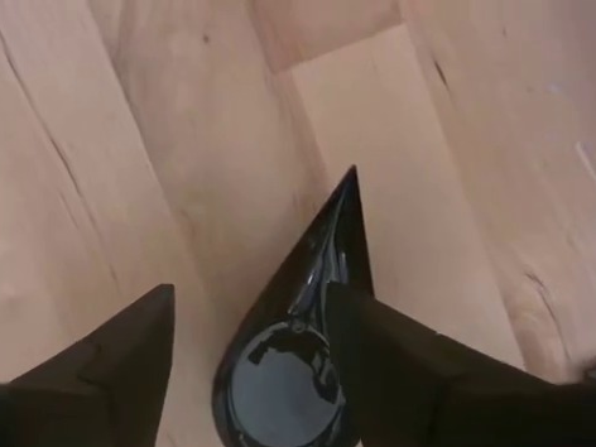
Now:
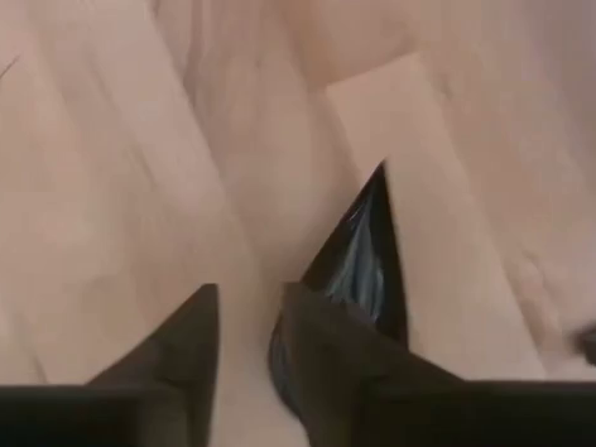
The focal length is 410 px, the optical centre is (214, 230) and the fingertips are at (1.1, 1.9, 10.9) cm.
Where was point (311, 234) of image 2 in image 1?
[269, 249]
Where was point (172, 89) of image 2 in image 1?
[99, 70]
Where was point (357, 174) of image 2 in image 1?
[325, 177]
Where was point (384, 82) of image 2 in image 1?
[361, 61]
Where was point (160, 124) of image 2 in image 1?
[86, 114]
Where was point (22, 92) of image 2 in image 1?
out of view
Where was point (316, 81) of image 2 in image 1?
[277, 60]
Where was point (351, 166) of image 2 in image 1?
[318, 165]
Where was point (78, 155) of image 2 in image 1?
out of view
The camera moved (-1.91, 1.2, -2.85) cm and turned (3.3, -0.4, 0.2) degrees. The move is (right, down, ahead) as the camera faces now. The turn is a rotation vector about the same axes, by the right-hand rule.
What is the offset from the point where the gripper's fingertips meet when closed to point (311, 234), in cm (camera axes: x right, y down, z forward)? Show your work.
In image 1: (269, 249)
Lens distortion: small
With the camera's turn undone = (269, 249) rotated by (-3.3, 0.4, -0.2) degrees = (272, 273)
Shift in x = 272 - 311 = -39 px
Pixels from centre = 272 - 214 = 58 px
Depth = (focal length * move right - pixels from centre * move ahead) / shift = (410 * (-1.91) - 58 * (-2.85)) / (-39) = (-783.1 - (-165.3)) / (-39) = -617.8 / (-39) = 15.8 cm
Right of the camera = (x - centre x) * depth / focal length = (311 - 214) * 15.8 / 410 = 3.7 cm
Down from the camera = (y - centre y) * depth / focal length = (234 - 230) * 15.8 / 410 = 0.2 cm
Offset = (right, down, depth) - fingertips = (3.7, 0.2, 15.8) - (1.1, 1.9, 10.9) = (2.6, -1.7, 4.9) cm
Between the fingers? no
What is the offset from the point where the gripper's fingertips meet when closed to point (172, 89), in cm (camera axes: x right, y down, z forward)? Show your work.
In image 1: (99, 70)
Lens distortion: small
With the camera's turn undone = (99, 70) rotated by (-3.3, 0.4, -0.2) degrees = (104, 97)
Shift in x = 104 - 172 = -68 px
Pixels from centre = 104 - 214 = -110 px
Depth = (focal length * move right - pixels from centre * move ahead) / shift = (410 * (-1.91) - (-110) * (-2.85)) / (-68) = (-783.1 - 313.5) / (-68) = -1096.6 / (-68) = 16.1 cm
Right of the camera = (x - centre x) * depth / focal length = (172 - 214) * 16.1 / 410 = -1.6 cm
Down from the camera = (y - centre y) * depth / focal length = (89 - 230) * 16.1 / 410 = -5.5 cm
Offset = (right, down, depth) - fingertips = (-1.6, -5.5, 16.1) - (1.1, 1.9, 10.9) = (-2.7, -7.4, 5.2) cm
Between the fingers? no
